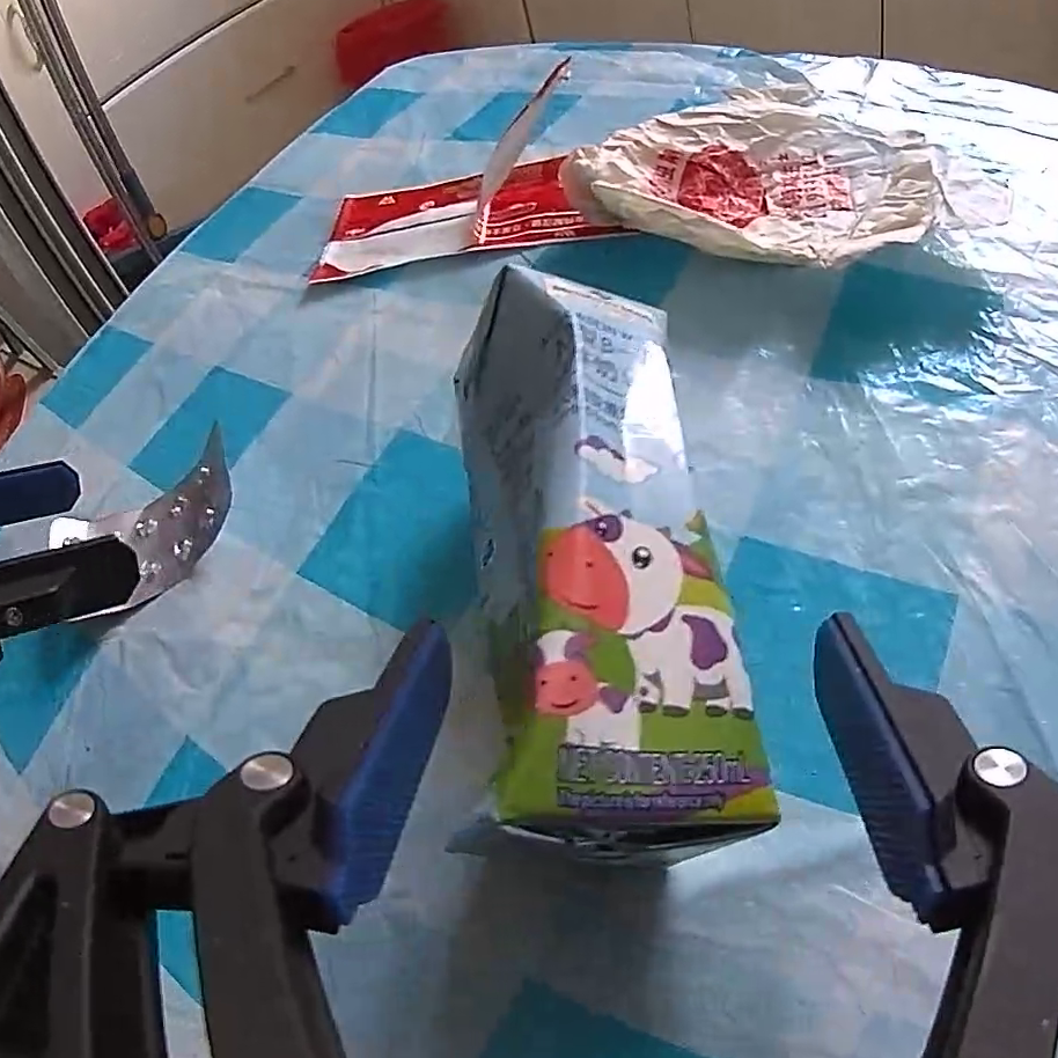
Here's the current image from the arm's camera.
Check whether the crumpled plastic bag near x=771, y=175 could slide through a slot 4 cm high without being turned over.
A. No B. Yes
B

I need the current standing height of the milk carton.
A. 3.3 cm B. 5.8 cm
B

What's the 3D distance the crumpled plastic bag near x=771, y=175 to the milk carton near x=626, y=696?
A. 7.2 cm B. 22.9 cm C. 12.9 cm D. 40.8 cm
B

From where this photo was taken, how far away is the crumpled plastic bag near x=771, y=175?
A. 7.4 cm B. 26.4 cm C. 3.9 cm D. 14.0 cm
B

